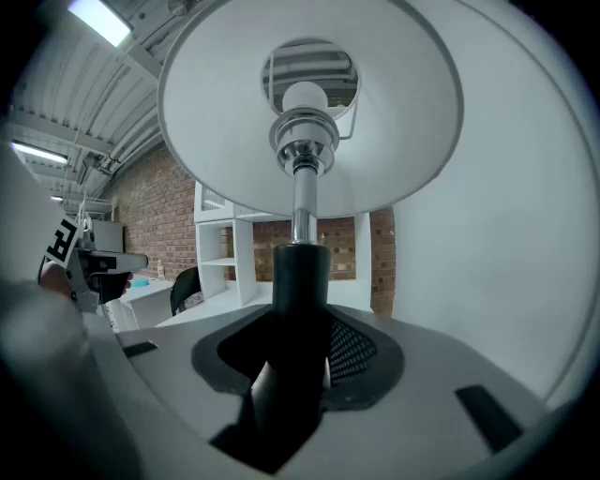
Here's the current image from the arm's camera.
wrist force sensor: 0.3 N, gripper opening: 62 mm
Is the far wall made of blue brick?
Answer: No, the brick is reddish-brown.
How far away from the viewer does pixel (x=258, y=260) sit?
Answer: Close to 1.017 meters.
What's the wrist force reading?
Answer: 0.3 N
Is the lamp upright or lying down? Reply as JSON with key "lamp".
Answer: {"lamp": "upright"}
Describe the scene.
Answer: A lamp with a white shade, a chrome neck and a black stem stands close to the camera, seen from below the shade. Behind it are white shelves against a brick wall, with a white table and a dark chair to the left. Long lights hang from a corrugated ceiling.
